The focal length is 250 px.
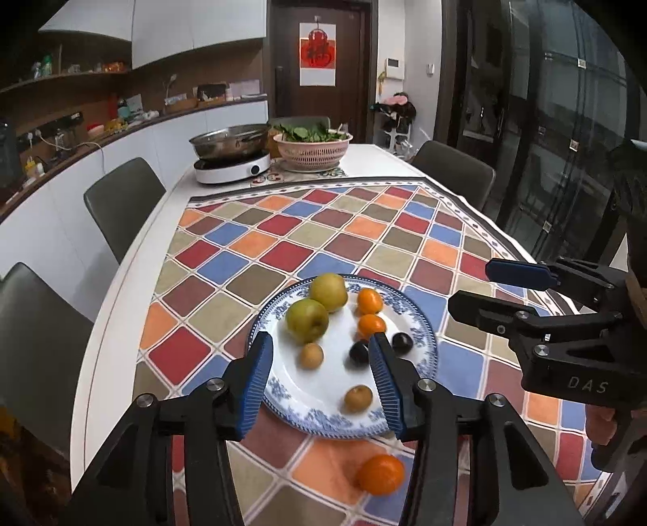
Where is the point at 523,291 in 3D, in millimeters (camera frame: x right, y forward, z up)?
(372, 344, -29)

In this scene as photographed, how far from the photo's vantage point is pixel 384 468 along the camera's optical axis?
0.151 meters

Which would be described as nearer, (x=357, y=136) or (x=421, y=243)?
(x=421, y=243)

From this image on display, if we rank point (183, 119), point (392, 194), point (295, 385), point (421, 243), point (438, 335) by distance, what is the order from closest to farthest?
point (295, 385), point (438, 335), point (421, 243), point (392, 194), point (183, 119)

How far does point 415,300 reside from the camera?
33.3 centimetres

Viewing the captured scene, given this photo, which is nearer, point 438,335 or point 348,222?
point 438,335

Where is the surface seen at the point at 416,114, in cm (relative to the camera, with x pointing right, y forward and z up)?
(82.6, 170.2, 138.0)

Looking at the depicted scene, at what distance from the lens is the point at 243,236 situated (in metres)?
0.453

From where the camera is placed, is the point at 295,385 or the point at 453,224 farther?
the point at 453,224

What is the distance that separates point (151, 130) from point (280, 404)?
196.3 cm

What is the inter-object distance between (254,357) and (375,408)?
0.180m

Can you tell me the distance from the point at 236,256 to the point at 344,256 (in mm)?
182

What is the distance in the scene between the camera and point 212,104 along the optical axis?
1.378 m

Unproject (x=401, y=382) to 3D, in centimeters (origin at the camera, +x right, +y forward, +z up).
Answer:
(2.7, 7.5, -3.6)

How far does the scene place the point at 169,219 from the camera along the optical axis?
1.711ft

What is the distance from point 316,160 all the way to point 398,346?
23.15 inches

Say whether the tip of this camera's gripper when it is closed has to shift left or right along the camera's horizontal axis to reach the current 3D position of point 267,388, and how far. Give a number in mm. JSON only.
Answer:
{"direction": "left", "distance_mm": 53}

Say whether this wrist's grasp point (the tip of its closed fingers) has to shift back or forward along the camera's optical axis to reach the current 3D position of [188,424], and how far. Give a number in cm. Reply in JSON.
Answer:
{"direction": "back", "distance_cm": 8.1}

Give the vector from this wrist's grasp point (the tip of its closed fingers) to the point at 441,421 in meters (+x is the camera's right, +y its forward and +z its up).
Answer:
(0.034, -0.075, -0.007)

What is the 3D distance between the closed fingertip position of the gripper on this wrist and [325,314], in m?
0.139

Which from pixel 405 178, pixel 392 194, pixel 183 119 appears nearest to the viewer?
pixel 392 194

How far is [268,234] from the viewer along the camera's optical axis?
0.456 meters

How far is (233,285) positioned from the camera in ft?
1.165

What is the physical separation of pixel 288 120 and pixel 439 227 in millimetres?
1038

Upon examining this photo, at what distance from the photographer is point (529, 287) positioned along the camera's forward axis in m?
0.131

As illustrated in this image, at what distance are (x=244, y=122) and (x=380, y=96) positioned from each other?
4.104ft

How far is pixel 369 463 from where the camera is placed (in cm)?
15.9
